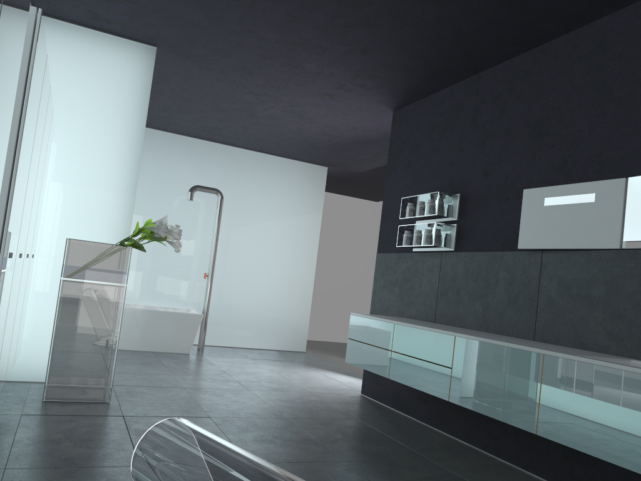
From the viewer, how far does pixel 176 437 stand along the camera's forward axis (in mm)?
1550

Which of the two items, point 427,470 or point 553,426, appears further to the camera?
point 427,470

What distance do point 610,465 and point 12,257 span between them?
420cm

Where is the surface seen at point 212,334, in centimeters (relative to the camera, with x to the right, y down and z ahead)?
(-201, 153, 1033)

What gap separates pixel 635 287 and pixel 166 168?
26.4 feet

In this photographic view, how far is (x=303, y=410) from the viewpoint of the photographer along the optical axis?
233 inches

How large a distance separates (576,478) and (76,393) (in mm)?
4322

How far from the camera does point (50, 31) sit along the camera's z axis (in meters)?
5.79

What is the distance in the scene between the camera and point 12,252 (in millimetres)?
3151

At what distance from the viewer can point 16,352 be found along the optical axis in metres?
4.71

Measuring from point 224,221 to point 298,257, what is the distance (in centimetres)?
165

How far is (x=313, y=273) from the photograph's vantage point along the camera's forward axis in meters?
11.2

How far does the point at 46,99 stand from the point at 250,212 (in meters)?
6.79

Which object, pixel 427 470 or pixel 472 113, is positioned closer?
pixel 427 470

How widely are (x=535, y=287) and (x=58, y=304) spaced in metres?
4.27

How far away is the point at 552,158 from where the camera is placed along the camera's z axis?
4833mm

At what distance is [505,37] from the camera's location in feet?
16.6

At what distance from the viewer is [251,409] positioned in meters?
5.66

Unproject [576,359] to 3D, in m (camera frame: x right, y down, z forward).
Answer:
(1.59, 0.67, 3.46)

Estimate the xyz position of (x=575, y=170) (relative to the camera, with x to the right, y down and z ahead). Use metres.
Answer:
(2.11, -0.68, 4.59)

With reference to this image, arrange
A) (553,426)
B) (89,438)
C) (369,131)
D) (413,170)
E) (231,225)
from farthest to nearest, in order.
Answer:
(231,225)
(369,131)
(413,170)
(89,438)
(553,426)

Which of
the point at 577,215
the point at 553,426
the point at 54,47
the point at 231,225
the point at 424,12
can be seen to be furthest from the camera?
the point at 231,225

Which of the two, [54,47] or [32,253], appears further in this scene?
[54,47]
